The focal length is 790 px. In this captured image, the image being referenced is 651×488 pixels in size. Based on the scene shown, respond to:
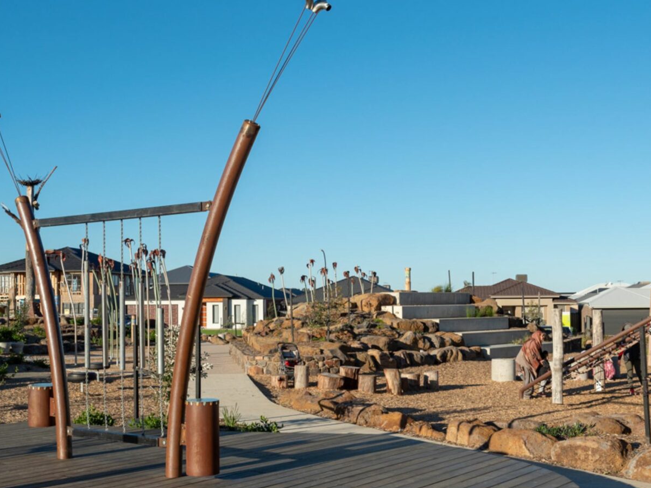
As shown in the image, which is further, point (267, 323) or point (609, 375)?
point (267, 323)

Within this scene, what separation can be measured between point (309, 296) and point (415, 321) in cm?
1512

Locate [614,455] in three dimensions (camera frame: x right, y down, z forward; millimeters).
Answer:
(3015, 2214, 8349)

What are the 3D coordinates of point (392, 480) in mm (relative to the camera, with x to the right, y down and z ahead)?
(546, 1941, 6470)

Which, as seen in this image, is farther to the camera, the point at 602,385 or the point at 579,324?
the point at 579,324

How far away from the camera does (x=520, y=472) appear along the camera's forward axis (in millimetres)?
6834

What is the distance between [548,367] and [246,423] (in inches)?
332

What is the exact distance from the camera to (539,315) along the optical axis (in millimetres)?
32431

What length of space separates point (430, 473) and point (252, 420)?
187 inches

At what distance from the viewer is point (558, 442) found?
8768 mm

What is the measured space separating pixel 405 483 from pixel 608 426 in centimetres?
519

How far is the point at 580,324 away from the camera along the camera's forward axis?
141 feet

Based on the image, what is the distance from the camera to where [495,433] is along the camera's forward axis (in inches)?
369

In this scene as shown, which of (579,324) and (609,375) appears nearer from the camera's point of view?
(609,375)

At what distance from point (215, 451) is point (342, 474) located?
111 cm

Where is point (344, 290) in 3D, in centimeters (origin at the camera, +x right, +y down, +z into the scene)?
(110, 271, 4609)

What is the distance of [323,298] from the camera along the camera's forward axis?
99.0ft

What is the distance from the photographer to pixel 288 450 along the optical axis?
7804 mm

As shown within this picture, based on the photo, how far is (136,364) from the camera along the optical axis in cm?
904

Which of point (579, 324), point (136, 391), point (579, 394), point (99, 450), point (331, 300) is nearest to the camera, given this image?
point (99, 450)

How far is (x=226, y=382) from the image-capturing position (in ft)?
53.6

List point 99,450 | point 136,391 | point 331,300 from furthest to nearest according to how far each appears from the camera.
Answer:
point 331,300, point 136,391, point 99,450

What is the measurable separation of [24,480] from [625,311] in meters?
36.7
